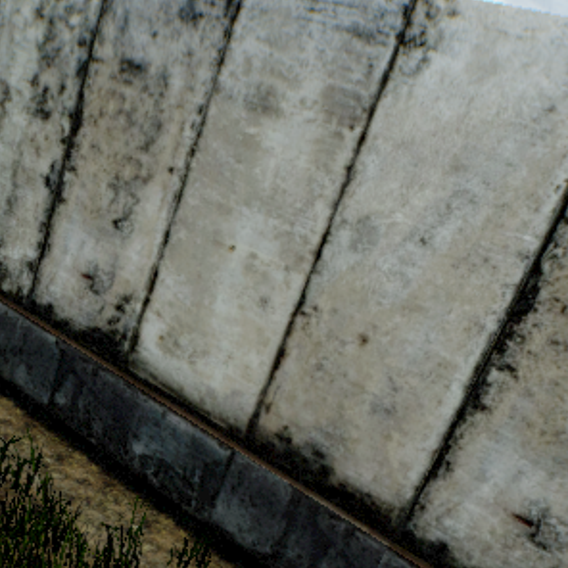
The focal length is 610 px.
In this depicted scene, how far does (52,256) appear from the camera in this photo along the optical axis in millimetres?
5249

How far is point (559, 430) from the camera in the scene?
3.24 metres

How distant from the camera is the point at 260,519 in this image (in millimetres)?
4033

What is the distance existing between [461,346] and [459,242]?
58 centimetres

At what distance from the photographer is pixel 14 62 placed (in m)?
5.59

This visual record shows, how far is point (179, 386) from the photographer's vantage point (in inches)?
177

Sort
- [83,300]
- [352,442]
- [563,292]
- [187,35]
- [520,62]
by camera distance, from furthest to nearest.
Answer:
[83,300] > [187,35] > [352,442] > [520,62] > [563,292]

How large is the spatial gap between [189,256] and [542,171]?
2352 mm

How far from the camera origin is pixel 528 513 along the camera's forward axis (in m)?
3.26

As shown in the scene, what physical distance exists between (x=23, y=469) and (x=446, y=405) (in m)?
3.10

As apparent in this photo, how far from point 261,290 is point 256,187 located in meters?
0.68

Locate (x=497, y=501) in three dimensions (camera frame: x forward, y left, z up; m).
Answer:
(3.34, -1.22, -1.25)

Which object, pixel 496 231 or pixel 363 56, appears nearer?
pixel 496 231

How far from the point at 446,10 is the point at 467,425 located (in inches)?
90.8

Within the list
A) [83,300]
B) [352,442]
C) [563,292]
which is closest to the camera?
[563,292]

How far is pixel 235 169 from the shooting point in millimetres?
4408

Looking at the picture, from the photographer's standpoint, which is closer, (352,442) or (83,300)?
(352,442)

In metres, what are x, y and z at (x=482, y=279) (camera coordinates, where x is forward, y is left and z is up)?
(3.53, -1.11, 0.00)

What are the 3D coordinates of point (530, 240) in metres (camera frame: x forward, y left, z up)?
(3.43, -1.32, 0.20)

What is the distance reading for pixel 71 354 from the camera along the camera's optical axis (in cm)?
502

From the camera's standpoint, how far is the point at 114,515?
4227mm

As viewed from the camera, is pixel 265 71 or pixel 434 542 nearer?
pixel 434 542

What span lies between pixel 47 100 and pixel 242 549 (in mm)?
3913
